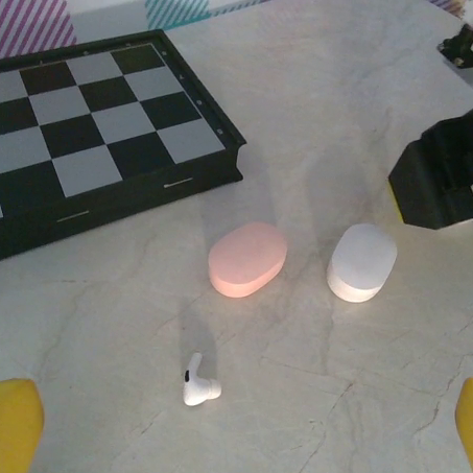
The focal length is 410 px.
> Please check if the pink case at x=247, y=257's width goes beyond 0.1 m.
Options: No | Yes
No
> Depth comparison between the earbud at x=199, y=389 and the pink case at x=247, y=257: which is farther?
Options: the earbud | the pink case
the pink case
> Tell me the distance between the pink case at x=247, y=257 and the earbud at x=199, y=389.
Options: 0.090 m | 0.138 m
0.090 m
